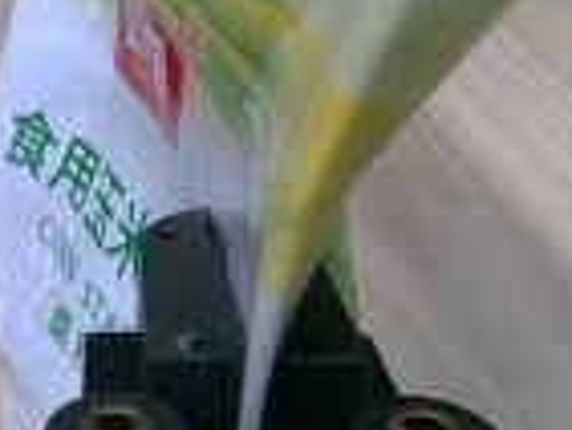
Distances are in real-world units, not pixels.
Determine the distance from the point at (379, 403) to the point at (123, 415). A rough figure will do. approx 2cm
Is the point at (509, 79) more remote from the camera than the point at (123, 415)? yes
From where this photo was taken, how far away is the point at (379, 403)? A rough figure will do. Its depth is about 8cm.
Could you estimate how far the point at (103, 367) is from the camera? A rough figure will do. Depth: 8cm.
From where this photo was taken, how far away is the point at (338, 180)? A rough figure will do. Maybe 8cm.
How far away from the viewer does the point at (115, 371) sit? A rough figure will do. The point at (115, 371) sits about 8cm away.
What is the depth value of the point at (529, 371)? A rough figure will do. I'd say 24cm.
